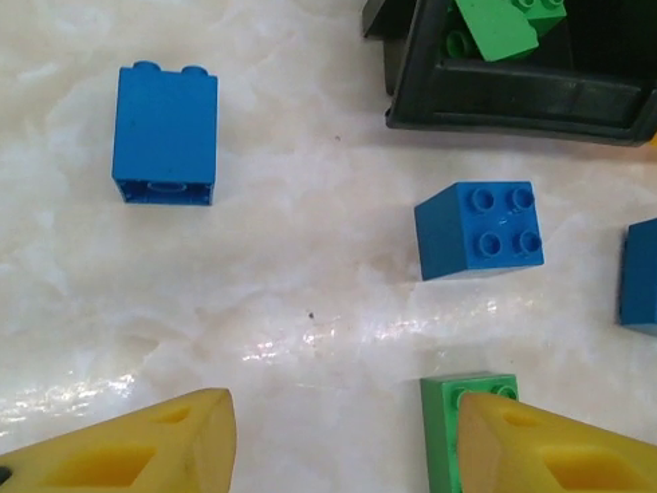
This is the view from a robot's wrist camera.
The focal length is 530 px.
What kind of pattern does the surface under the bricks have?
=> Marble-like cloudy swirls
How far into the scene is the green brick near (x=443, y=452), counting from the camera, in m?
=> about 0.194 metres
i need the depth for the black bin near (x=526, y=101)
Report lengths in m.
=> about 0.203 metres
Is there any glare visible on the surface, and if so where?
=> Yes, at the lower left and centre
hey which is further back, point (x=543, y=428) or point (x=286, y=326)
=> point (x=286, y=326)
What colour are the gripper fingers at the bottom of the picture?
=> The gripper fingers are yellow.
Find the distance between point (x=504, y=70) and the camera. Report lengths in m.
=> about 0.193 metres
